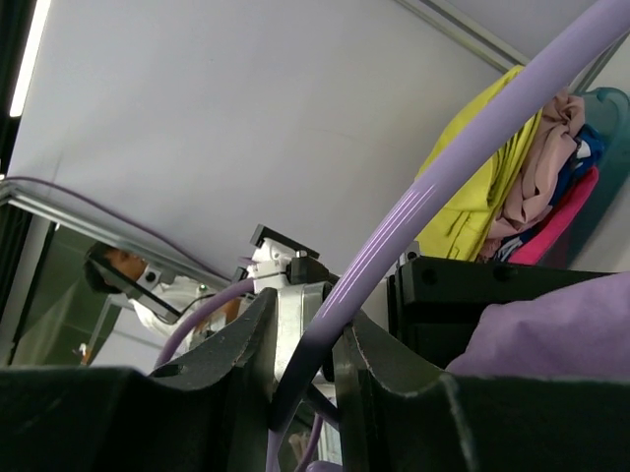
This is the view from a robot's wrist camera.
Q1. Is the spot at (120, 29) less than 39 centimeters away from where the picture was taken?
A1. No.

